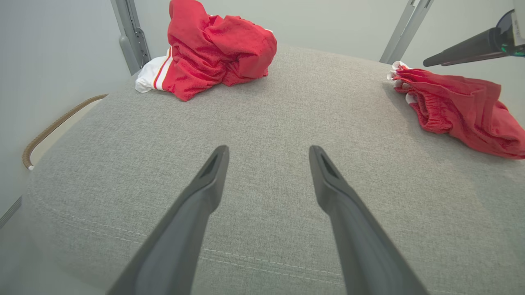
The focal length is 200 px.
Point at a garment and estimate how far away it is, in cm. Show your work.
Position in the image: (460, 110)
Edge pixels: (451, 135), (465, 77)
Size in pixels = sqrt((465 - 451)^2 + (135 - 77)^2) = 60 px
Real size ≈ 8.0 cm
Depth = focal length * real size / size in pixels = 200 * 8.0 / 60 = 26.7 cm
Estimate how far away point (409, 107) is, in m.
0.318
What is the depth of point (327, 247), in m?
0.184
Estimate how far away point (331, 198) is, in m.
0.079
